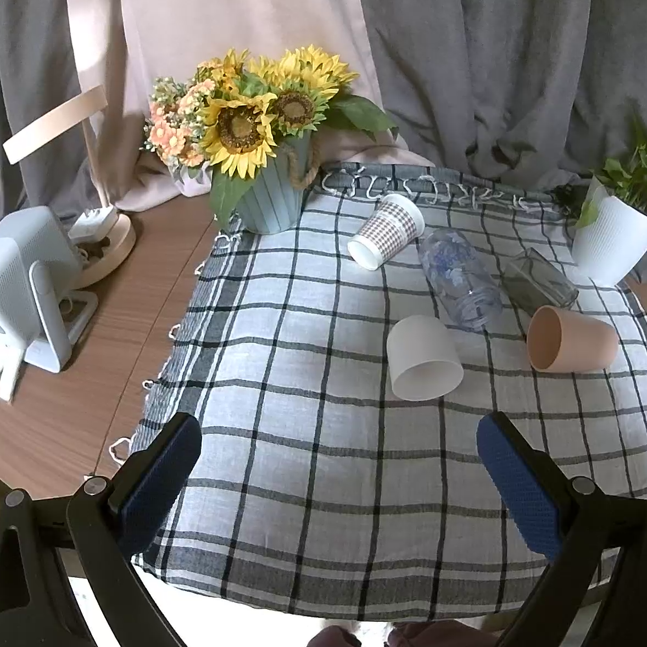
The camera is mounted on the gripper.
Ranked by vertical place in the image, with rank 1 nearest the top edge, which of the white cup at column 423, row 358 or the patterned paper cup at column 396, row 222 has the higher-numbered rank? the white cup
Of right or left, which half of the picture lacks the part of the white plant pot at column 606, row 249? left
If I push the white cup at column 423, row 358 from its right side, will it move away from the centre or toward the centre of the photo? toward the centre
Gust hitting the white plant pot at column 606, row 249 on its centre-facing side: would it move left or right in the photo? right
